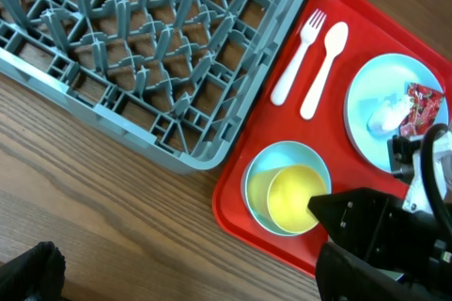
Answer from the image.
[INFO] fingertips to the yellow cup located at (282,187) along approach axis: 8.4 in
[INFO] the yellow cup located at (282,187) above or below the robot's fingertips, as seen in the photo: above
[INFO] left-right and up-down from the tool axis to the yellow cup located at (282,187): 4.0 in right; 4.5 in down
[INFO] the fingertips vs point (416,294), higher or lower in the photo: higher
